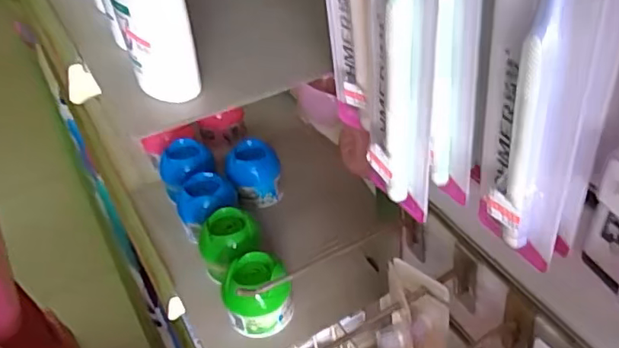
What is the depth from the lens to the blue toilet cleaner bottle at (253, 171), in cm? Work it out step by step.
Edge pixels: (259, 138), (259, 205)
Real size across the view ≈ 8.3 cm
Size in the image = 205 − 138 = 67 px
Focal length ≈ 550 px
Depth = focal length × real size / size in the image = 550 × 8.3 / 67 = 68.1 cm
